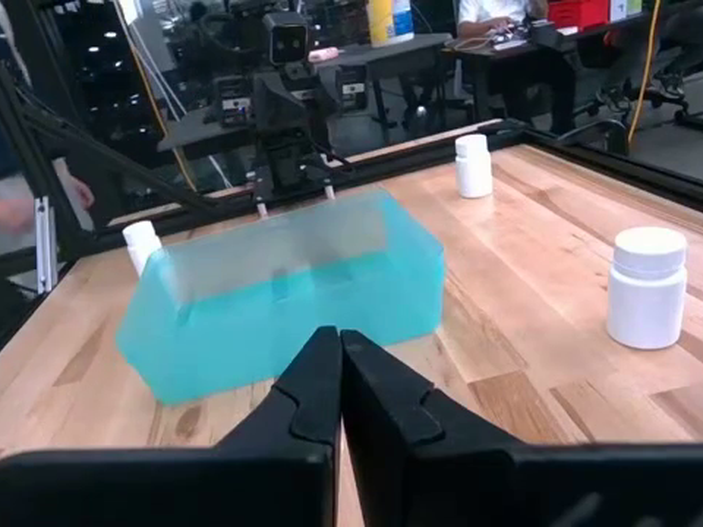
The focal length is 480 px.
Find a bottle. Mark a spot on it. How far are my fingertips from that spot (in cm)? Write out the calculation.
Where the fingertips would meet: pixel (346, 343), depth ≈ 10.9 cm
Bottle: pixel (648, 270), depth ≈ 27.6 cm
Forward = object depth - fingertip depth = 27.6 - 10.9 = 16.7 cm
Right of the fingertips ≈ 19.3 cm
Down from the fingertips ≈ -1.4 cm
Distance = √(forward² + right² + down²) = √(16.7² + 19.3² + (-1.4)²) = 25.6 cm
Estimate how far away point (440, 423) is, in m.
0.06
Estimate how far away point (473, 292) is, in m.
0.40
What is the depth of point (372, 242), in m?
0.51
